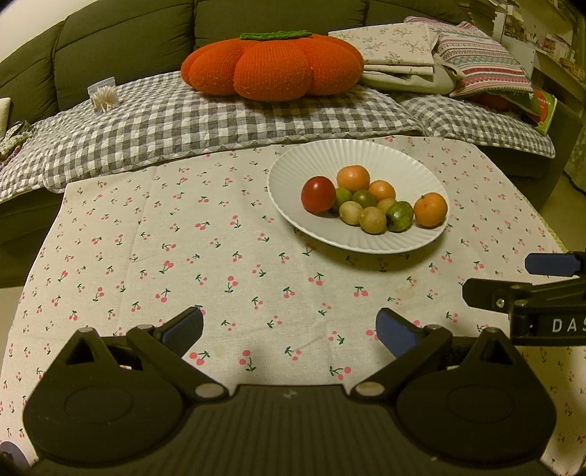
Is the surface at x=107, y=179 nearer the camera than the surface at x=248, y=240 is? no
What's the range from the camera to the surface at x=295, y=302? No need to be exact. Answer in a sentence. The surface at x=295, y=302 sits about 24 cm away.
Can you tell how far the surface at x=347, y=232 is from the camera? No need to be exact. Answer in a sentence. I'd say 26 cm.
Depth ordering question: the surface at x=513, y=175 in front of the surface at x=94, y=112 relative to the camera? no
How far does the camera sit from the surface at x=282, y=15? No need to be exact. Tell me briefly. Estimated at 65 cm.
